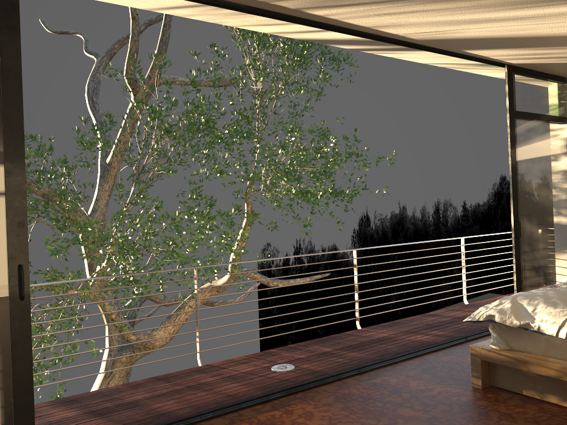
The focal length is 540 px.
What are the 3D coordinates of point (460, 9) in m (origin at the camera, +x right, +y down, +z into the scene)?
(1.03, -1.19, 3.02)

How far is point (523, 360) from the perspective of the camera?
3.11 meters

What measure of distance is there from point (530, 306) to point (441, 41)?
2.09m

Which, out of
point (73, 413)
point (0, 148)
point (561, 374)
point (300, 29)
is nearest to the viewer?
point (0, 148)

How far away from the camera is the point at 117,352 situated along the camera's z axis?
11602 mm

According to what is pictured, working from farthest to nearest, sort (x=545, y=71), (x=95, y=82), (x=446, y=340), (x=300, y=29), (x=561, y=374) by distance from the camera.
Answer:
(x=95, y=82) > (x=545, y=71) > (x=446, y=340) > (x=300, y=29) > (x=561, y=374)

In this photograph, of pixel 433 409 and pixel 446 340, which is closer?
pixel 433 409

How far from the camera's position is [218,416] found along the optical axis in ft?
10.6

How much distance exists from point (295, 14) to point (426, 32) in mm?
969

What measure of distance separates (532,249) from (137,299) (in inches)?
385

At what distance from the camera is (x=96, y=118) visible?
13.1m

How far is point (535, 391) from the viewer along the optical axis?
3.14m

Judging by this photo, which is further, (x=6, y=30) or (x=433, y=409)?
(x=433, y=409)

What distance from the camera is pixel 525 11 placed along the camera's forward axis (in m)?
2.95

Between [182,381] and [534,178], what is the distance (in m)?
3.73

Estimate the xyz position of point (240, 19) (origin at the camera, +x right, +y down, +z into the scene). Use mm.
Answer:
(-303, -1379, 3830)

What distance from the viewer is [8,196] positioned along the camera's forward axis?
8.73ft

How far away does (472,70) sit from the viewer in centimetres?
558

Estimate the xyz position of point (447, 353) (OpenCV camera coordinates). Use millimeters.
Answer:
(1303, 1122, 4201)

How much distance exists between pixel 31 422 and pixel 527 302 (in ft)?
9.19

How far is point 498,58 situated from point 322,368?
3.07 m

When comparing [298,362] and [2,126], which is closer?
[2,126]

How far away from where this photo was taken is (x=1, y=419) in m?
2.65
